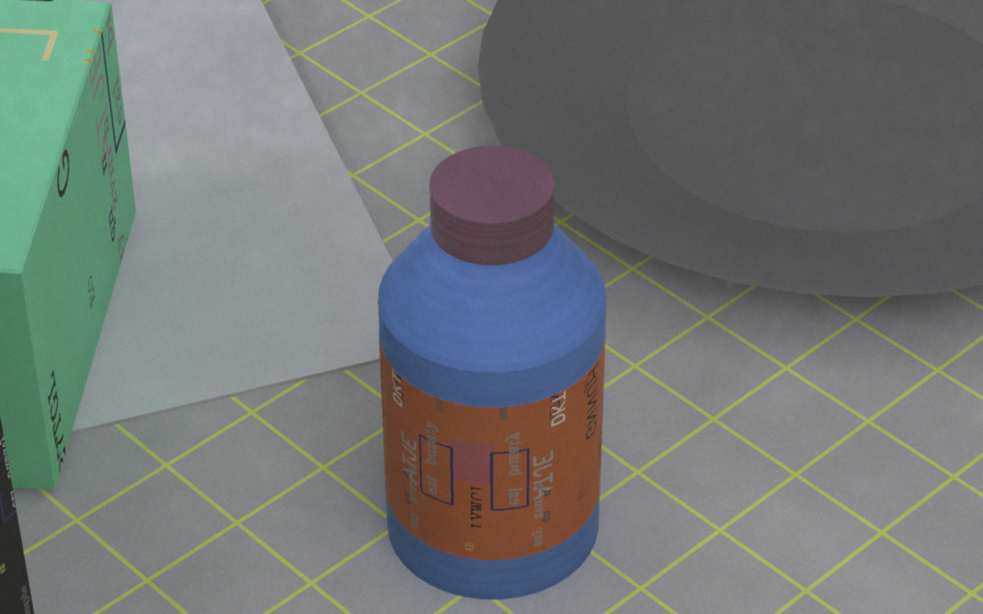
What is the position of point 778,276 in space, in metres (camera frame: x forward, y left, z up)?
(0.759, -0.082, 0.009)

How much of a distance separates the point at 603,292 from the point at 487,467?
0.171ft

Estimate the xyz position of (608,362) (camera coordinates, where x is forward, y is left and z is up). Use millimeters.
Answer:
(758, -34, -16)

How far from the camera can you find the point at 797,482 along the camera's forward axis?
28.39 inches

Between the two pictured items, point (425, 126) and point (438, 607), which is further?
point (425, 126)

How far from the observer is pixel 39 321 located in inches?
27.11

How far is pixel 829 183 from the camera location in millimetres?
813

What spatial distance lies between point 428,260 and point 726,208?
0.610 ft

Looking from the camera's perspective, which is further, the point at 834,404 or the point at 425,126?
the point at 425,126

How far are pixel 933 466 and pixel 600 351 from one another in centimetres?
12.0

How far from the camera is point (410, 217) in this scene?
0.808 m

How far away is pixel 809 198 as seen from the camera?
0.808 m

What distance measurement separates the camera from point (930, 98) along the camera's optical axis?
0.846 m

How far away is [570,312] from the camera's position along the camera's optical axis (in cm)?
64.2

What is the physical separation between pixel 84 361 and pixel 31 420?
0.048 meters

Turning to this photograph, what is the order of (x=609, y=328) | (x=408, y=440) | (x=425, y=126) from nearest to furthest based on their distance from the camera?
(x=408, y=440) < (x=609, y=328) < (x=425, y=126)

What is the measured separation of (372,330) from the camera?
767mm
